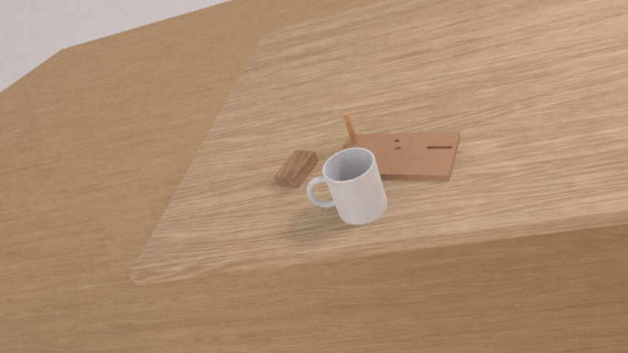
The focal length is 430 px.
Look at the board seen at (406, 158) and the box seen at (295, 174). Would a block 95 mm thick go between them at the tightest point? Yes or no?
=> no
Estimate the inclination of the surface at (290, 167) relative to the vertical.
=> 90 degrees
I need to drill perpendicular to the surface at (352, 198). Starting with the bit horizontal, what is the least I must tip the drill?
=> 0 degrees
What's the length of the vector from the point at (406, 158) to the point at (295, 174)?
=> 199 mm
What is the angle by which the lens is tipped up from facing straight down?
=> 54 degrees
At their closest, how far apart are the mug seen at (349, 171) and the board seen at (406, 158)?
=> 25 mm
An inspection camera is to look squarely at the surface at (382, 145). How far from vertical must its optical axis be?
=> 0 degrees
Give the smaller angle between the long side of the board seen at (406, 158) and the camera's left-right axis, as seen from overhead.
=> 24 degrees
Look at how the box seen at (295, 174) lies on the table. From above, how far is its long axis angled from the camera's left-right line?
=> 60 degrees
